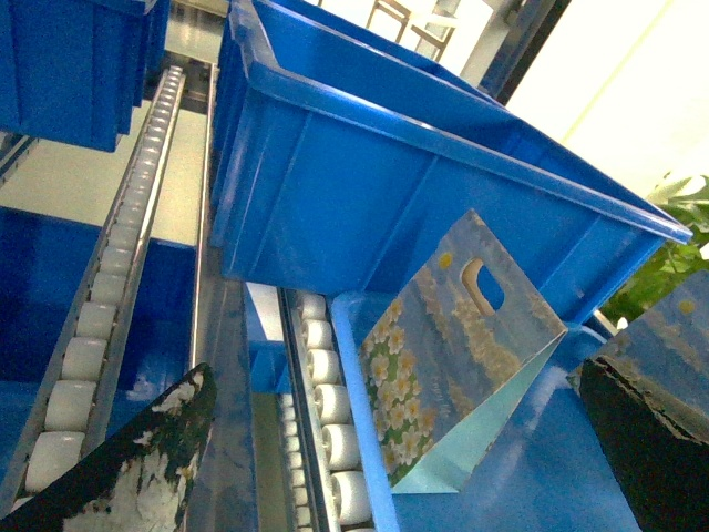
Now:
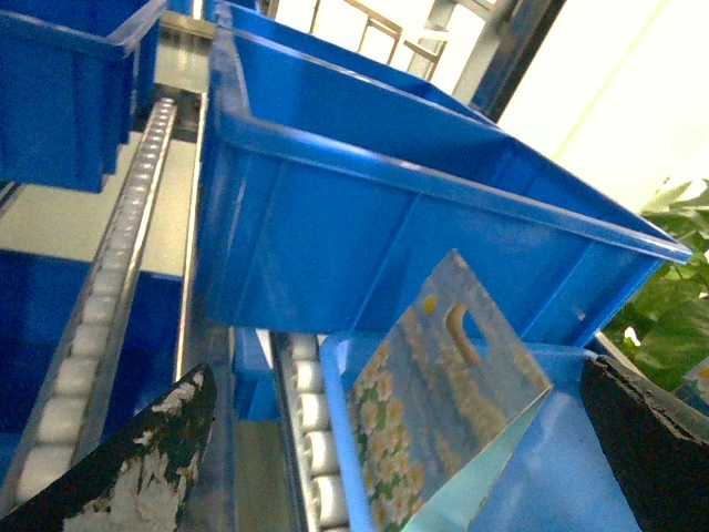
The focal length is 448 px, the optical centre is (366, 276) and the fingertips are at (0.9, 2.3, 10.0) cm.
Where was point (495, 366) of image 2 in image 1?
[511, 314]
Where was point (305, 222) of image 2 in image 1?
[324, 177]
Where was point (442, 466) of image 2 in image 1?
[454, 408]
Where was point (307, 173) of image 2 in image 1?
[330, 127]
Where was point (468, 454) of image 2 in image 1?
[481, 396]
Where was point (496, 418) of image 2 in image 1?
[511, 361]
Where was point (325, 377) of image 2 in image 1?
[335, 334]
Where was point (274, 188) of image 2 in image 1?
[298, 140]
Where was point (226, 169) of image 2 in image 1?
[251, 120]
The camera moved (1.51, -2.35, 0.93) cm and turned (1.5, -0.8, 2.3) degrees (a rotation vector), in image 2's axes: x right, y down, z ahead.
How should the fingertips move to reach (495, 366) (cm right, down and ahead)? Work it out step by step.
Same point in image 1: (511, 314)
Lens distortion: small
Corrected for the turn = (511, 314) rotated by (-1.5, 0.8, -2.3) degrees = (520, 320)
Disparity in y = 320 - 366 = -46 px
Pixels from centre = 320 - 276 = 44 px
Depth = (focal length × move down - pixels from centre × move ahead) / disparity = (448 × (-2.35) - 44 × 0.93) / (-46) = (-1052.8 - 40.92) / (-46) = -1093.72 / (-46) = 23.8 cm
Right of the camera = (x - centre x) × depth / focal length = (495 - 366) × 23.8 / 448 = 6.9 cm
Down from the camera = (y - centre y) × depth / focal length = (366 - 276) × 23.8 / 448 = 4.8 cm
From the fingertips = (right, down, depth) - fingertips = (6.9, 4.8, 23.8) - (0.9, 2.3, 10.0) = (6.0, 2.5, 13.8) cm
Between the fingers? no
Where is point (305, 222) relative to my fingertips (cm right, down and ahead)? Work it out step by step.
Same point in image 1: (324, 177)
Lens distortion: small
Corrected for the turn = (324, 177) rotated by (-1.5, 0.8, -2.3) degrees = (327, 191)
Disparity in y = 191 - 222 = -31 px
Pixels from centre = 191 - 276 = -85 px
Depth = (focal length × move down - pixels from centre × move ahead) / disparity = (448 × (-2.35) - (-85) × 0.93) / (-31) = (-1052.8 - (-79.05)) / (-31) = -973.75 / (-31) = 31.4 cm
Right of the camera = (x - centre x) × depth / focal length = (305 - 366) × 31.4 / 448 = -4.3 cm
Down from the camera = (y - centre y) × depth / focal length = (222 - 276) × 31.4 / 448 = -3.8 cm
From the fingertips = (right, down, depth) - fingertips = (-4.3, -3.8, 31.4) - (0.9, 2.3, 10.0) = (-5.2, -6.1, 21.4) cm
Between the fingers? no
